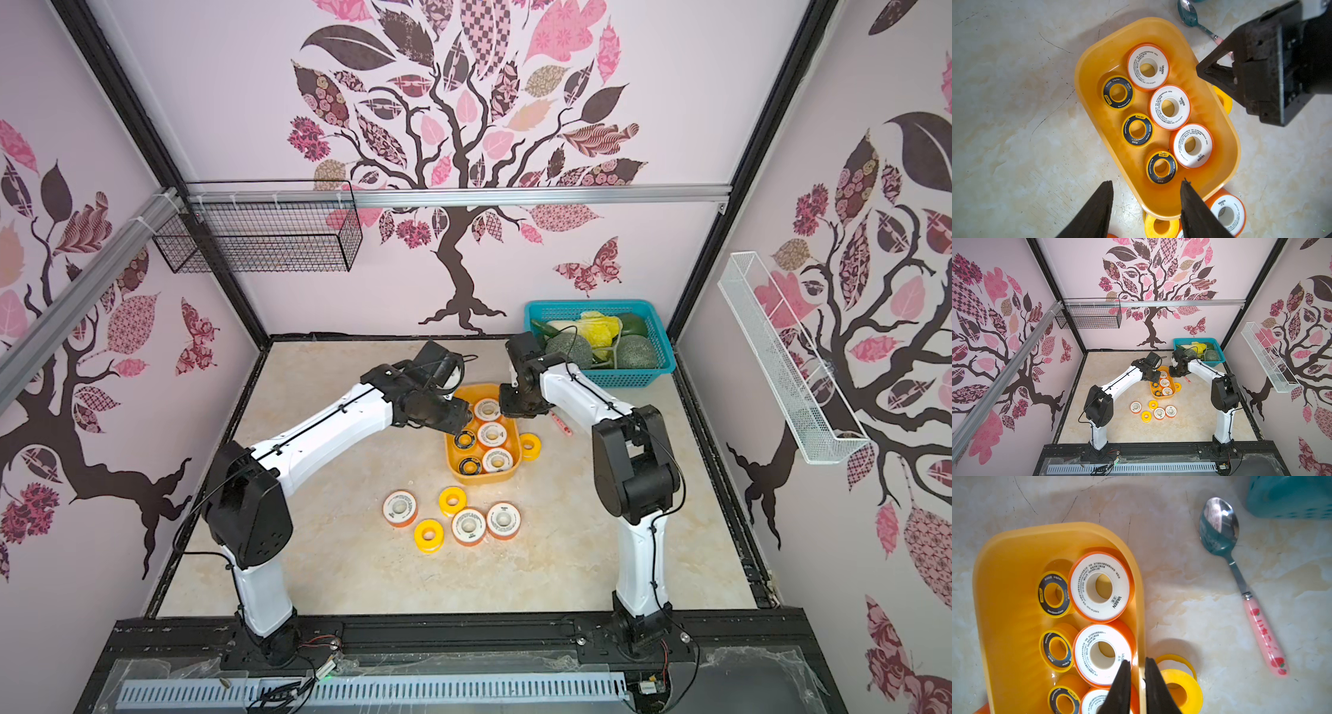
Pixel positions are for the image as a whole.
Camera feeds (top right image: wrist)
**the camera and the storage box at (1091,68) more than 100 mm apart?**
Yes.

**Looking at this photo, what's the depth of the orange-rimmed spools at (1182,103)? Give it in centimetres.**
22.0 cm or so.

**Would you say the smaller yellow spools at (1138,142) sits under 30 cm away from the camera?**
Yes.

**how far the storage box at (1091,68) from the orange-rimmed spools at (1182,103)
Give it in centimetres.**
Around 14.8 cm, point to point.

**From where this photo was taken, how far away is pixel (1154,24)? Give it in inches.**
Estimated at 7.3 in.

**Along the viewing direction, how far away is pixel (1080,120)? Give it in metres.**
0.225 m, roughly.

